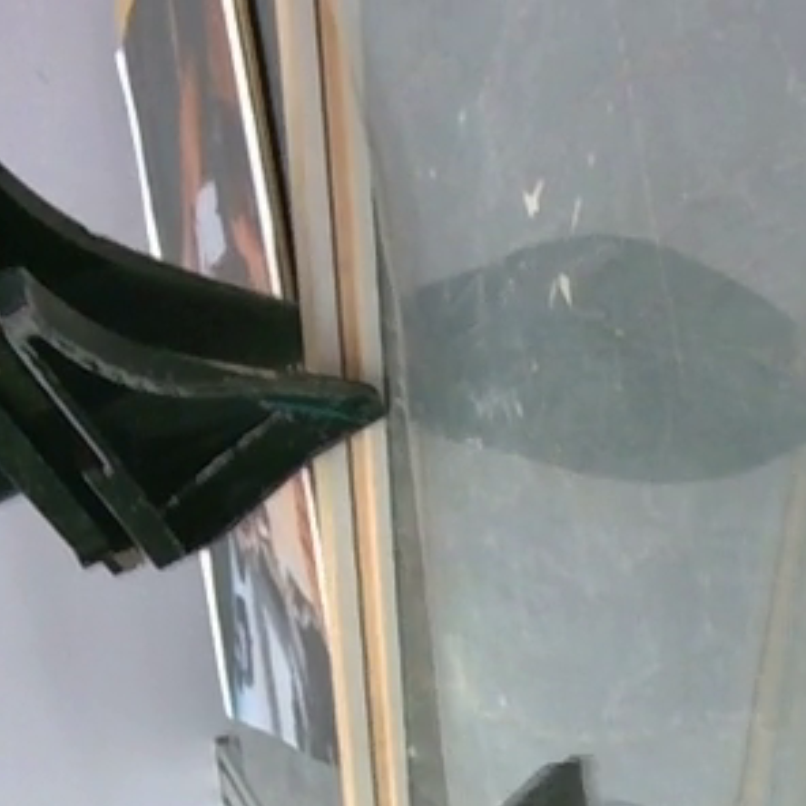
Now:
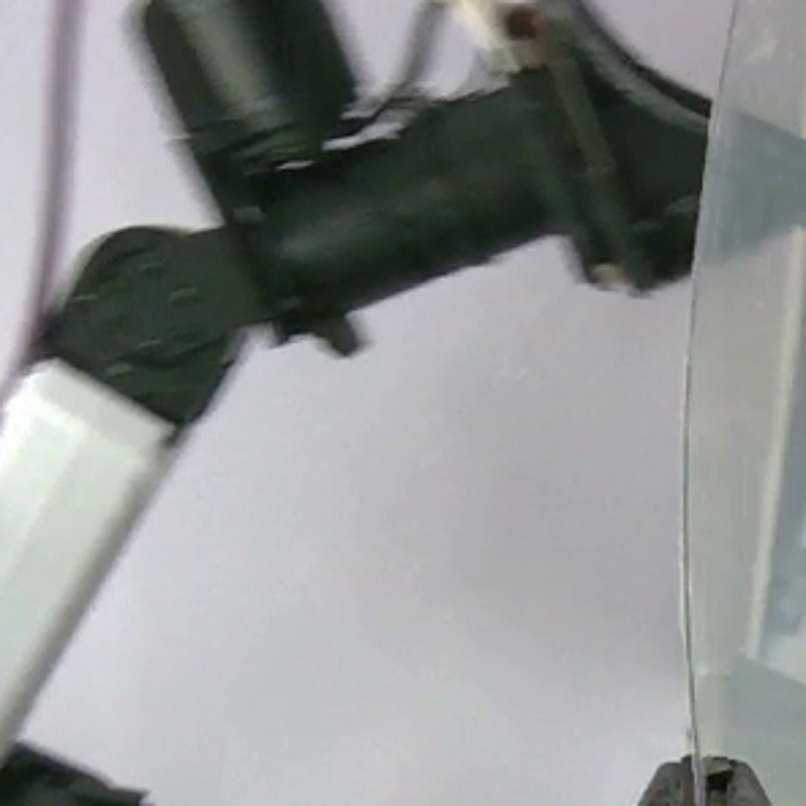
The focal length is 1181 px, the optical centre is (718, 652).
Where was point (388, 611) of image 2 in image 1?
out of view
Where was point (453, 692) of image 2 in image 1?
out of view
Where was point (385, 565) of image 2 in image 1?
out of view
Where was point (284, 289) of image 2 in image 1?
moved
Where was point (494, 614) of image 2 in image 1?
out of view
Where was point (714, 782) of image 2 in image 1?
on the gripper
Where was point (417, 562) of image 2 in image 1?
out of view
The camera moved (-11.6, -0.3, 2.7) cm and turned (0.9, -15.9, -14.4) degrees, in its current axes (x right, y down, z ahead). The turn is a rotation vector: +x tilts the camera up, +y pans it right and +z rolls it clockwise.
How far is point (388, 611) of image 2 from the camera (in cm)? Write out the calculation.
Same point in image 1: out of view, so can't triangulate
Depth by eye: about 82.2 cm
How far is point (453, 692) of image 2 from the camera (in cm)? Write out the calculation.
Same point in image 1: out of view, so can't triangulate
Depth by eye: about 85.6 cm
